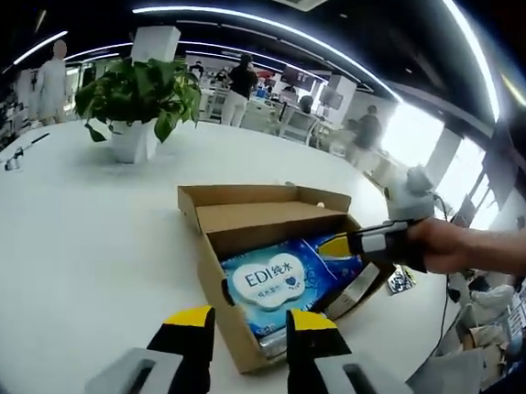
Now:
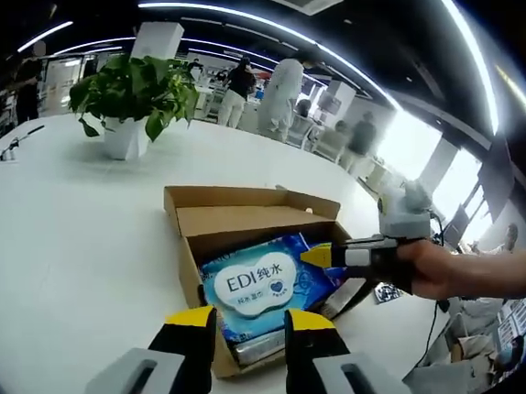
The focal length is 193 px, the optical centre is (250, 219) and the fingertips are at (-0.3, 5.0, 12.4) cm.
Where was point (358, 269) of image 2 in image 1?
[375, 255]
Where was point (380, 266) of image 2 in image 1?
[394, 249]
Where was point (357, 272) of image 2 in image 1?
[374, 258]
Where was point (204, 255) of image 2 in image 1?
[223, 253]
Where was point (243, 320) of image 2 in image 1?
[265, 313]
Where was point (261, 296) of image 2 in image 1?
[279, 289]
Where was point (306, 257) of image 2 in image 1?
[324, 248]
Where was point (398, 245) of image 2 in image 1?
[408, 226]
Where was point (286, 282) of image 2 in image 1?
[298, 276]
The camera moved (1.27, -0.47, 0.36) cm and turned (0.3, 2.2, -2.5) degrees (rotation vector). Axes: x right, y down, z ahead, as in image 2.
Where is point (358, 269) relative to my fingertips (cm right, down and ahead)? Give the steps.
Same point in image 1: (375, 255)
Lens distortion: too large to triangulate
Depth ≈ 20.8 cm
Right of the camera ≈ 13.4 cm
Down from the camera ≈ 6.2 cm
From the fingertips = (right, down, depth) - fingertips = (13.4, 6.2, 20.8) - (-0.3, 5.0, 12.4) = (13.7, 1.2, 8.4) cm
If I closed now, would that point be between the fingertips? no
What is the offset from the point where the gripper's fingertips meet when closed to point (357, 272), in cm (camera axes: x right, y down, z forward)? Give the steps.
Same point in image 1: (374, 258)
Lens distortion: too large to triangulate
Depth ≈ 21.0 cm
Right of the camera ≈ 13.4 cm
Down from the camera ≈ 6.6 cm
From the fingertips = (right, down, depth) - fingertips = (13.4, 6.6, 21.0) - (-0.3, 5.0, 12.4) = (13.7, 1.6, 8.6) cm
If I closed now, would that point be between the fingertips? no
